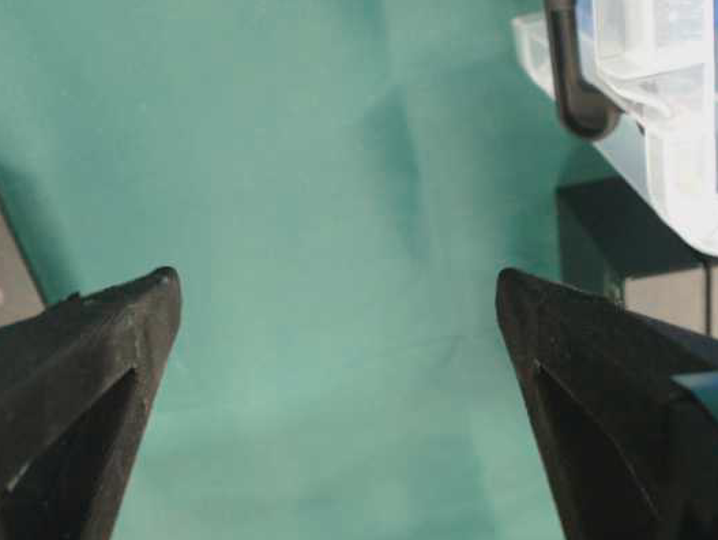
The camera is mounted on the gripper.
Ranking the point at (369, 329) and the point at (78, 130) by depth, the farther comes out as the point at (369, 329).
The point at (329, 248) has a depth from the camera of 414 mm.
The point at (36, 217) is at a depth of 390 mm.
